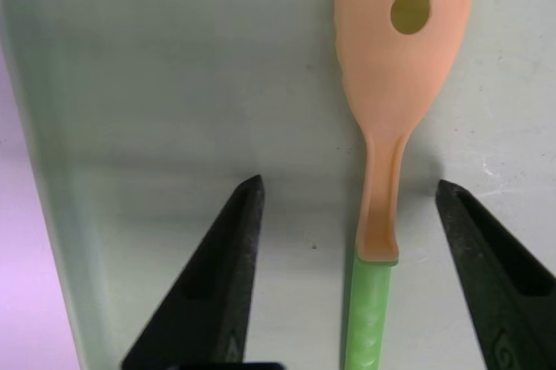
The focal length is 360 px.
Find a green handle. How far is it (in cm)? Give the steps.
Pixel: (366, 323)
Opposite edges: (347, 318), (384, 325)
Size in the image = sqrt((384 - 347)^2 + (325 - 318)^2) = 38 px
Physical size: about 1.5 cm
Distance from the camera = focal length * physical size / size in the image = 360 * 1.5 / 38 = 14.2 cm
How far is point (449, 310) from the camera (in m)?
0.15
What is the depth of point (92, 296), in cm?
14.1
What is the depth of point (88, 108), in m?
0.11
